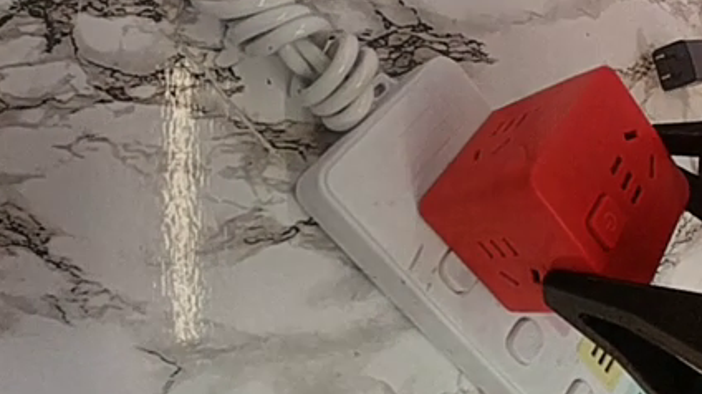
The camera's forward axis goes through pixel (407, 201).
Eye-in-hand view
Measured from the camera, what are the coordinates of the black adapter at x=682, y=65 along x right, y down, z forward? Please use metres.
(0.172, -0.085, 0.314)
